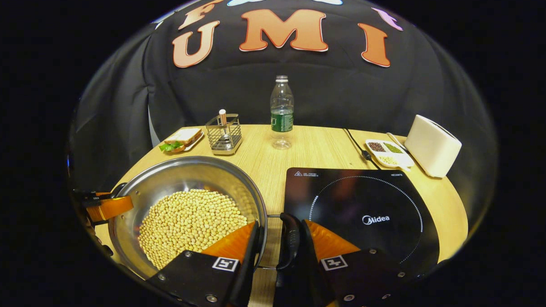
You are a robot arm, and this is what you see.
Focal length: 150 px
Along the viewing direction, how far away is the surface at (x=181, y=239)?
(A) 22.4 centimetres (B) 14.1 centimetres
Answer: B
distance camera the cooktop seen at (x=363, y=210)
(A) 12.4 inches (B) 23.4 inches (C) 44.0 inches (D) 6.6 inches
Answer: D
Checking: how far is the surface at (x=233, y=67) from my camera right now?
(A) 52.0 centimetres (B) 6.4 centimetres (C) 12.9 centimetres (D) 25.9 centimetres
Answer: A
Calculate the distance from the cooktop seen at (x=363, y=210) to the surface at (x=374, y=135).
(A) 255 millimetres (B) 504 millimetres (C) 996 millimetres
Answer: B
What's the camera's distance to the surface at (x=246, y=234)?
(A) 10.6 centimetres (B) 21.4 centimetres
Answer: A
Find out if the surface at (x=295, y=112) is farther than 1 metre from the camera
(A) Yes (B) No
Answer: B
